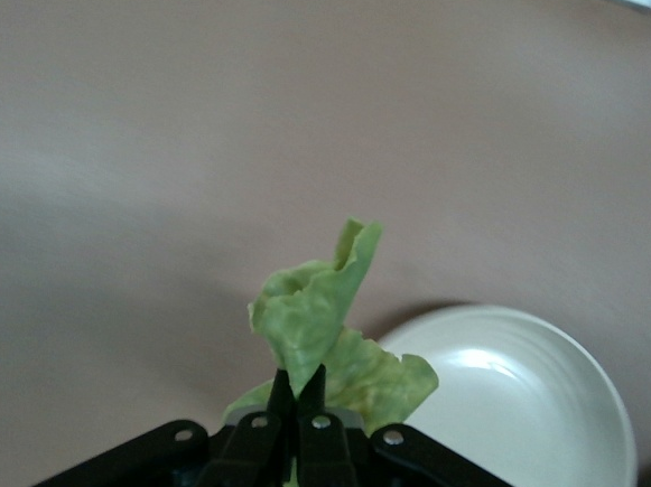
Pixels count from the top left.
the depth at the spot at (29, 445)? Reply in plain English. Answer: The z-distance from the camera to the spot at (29, 445) is 28.3 centimetres.
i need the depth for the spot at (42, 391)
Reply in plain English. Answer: The distance between the camera and the spot at (42, 391) comes out to 28.3 centimetres.
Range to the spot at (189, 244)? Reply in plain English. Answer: The distance between the lens and the spot at (189, 244) is 28.9 centimetres.
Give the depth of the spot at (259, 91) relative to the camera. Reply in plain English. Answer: Relative to the camera, the spot at (259, 91) sits at a depth of 29.3 centimetres.
